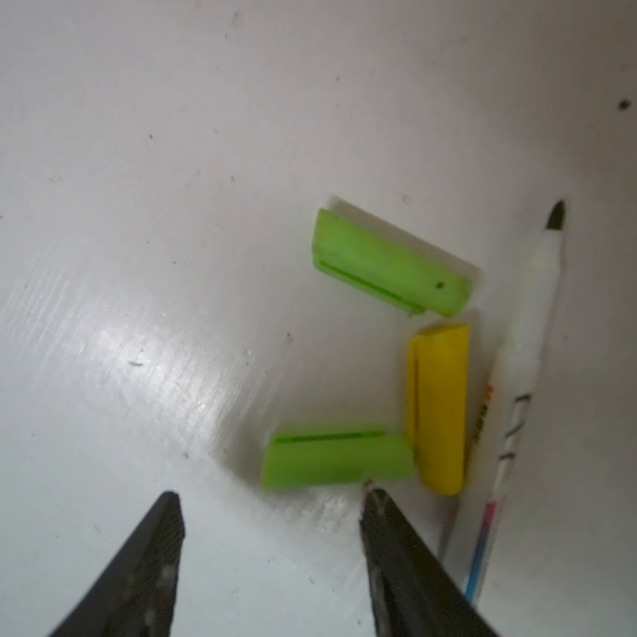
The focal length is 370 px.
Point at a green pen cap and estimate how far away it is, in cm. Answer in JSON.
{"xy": [353, 255], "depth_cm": 9.5}
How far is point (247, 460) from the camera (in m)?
0.115
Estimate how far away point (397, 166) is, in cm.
9.9
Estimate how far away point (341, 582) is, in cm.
11.6
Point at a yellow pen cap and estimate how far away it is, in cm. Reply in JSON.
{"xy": [438, 355], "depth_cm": 9.7}
